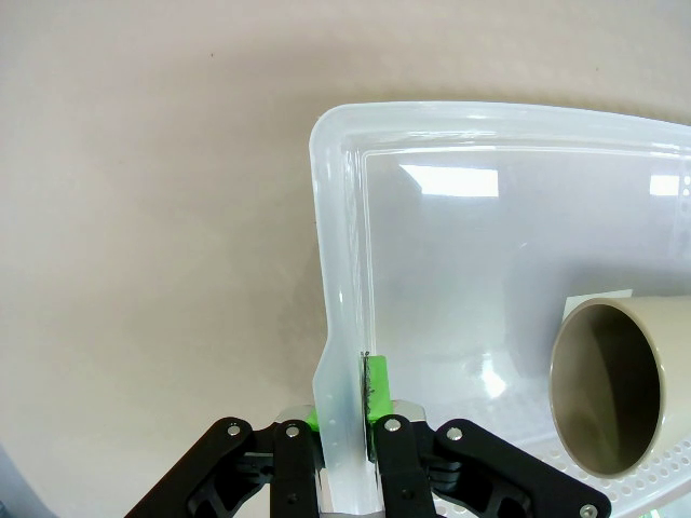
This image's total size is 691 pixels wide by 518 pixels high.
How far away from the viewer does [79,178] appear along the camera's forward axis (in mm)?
166

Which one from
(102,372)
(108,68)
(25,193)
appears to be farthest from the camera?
(102,372)

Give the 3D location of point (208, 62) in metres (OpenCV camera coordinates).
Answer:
(-0.059, -0.088, 0.148)

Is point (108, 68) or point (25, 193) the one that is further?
point (25, 193)

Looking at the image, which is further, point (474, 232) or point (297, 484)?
point (474, 232)

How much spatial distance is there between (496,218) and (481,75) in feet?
0.210

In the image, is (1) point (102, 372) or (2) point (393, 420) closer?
(2) point (393, 420)

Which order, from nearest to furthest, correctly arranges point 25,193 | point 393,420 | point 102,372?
point 393,420
point 25,193
point 102,372

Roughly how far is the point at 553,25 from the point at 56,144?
0.252m

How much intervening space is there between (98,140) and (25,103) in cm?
6.2

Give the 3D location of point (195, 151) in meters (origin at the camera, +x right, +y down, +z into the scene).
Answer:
(-0.067, -0.051, 0.163)

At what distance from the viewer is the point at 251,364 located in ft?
0.667

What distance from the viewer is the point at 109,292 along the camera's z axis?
7.48 inches

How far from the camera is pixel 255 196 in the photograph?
17.0cm

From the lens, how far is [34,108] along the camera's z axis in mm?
151

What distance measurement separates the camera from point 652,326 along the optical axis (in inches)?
4.79

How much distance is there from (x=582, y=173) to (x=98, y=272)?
253 mm

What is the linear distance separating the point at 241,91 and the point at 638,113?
19.3 cm

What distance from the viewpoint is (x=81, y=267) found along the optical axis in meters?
0.185

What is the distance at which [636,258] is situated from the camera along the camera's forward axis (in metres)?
0.172

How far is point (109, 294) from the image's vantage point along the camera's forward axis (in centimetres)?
19.0

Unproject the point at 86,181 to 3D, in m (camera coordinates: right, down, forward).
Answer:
(-0.132, -0.042, 0.167)

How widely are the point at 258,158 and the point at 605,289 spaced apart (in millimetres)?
186
